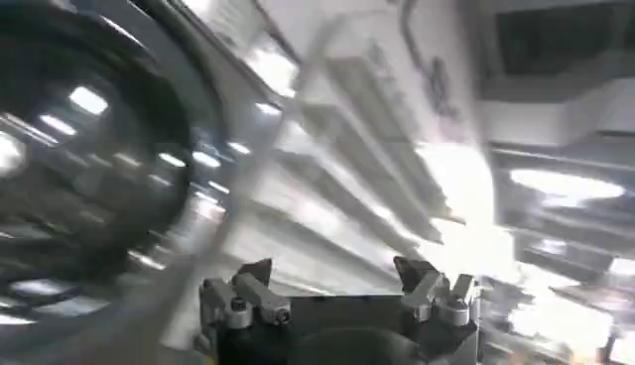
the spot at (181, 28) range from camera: 22.2 in
